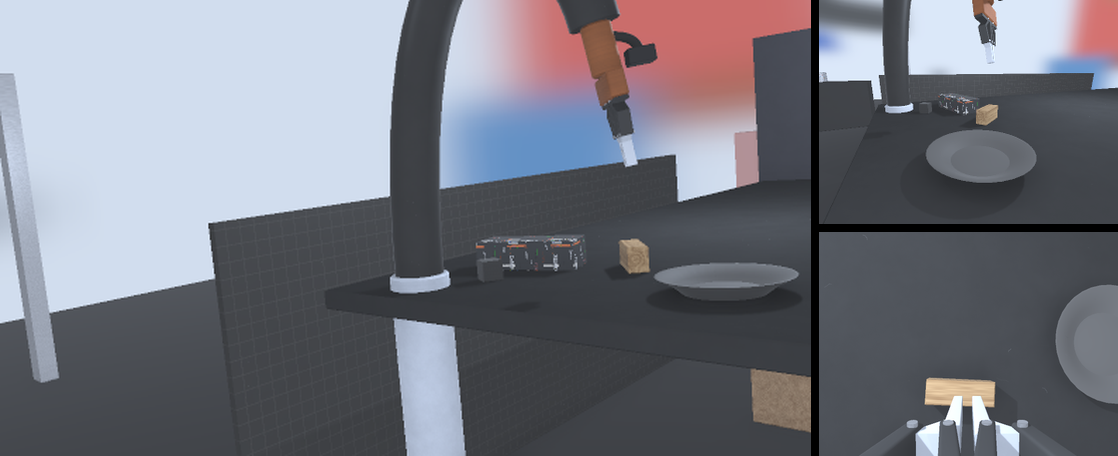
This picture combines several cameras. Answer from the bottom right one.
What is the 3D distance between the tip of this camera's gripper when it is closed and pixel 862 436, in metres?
0.204

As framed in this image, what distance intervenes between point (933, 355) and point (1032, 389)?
0.141 meters

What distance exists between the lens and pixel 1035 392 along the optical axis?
297 millimetres

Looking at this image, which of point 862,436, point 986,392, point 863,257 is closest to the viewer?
point 986,392

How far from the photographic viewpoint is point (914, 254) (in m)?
0.305

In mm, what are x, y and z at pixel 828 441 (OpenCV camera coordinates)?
(-173, 120, 272)

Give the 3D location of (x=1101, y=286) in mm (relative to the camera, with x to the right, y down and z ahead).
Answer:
(180, -78, 297)

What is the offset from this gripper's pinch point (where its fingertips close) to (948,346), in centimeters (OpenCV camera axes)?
(-2.6, -3.8, 15.5)

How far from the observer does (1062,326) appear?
290 mm

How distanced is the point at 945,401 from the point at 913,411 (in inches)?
2.35

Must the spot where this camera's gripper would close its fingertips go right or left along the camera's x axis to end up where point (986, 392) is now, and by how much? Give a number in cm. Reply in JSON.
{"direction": "right", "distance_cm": 2.1}

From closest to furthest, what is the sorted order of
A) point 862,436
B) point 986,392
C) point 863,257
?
1. point 986,392
2. point 862,436
3. point 863,257

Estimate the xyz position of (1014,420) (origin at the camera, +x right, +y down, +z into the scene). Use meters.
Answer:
(0.061, 0.101, 0.292)

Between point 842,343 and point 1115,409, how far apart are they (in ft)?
1.241

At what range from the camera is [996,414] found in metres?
0.291

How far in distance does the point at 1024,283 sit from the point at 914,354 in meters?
0.182

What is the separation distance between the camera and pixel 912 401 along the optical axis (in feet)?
0.933

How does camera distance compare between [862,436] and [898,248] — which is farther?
[898,248]

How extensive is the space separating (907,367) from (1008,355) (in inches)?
5.35

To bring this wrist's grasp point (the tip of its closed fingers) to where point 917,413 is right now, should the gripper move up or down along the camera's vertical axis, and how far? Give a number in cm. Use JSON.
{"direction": "down", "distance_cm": 5.0}

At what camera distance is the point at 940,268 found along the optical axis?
0.305 meters

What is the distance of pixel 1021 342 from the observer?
30.3 cm

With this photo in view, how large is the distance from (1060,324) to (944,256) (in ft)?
0.597

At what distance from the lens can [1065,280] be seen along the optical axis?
31.7 centimetres

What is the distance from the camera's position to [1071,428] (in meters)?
0.296

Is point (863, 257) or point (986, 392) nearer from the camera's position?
point (986, 392)
